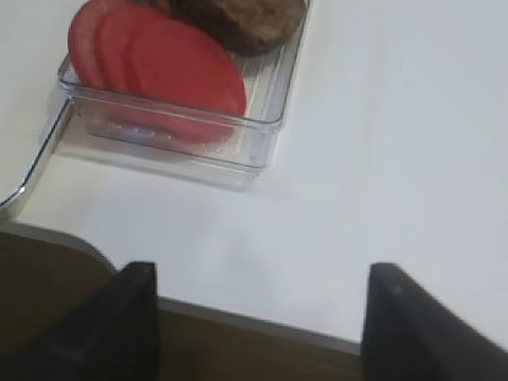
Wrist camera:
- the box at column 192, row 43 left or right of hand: left
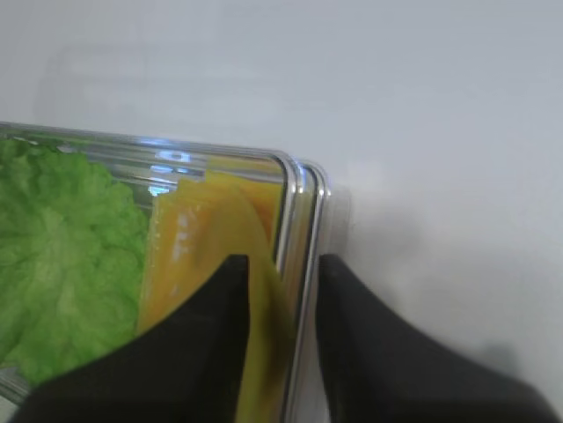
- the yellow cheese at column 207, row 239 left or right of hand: left
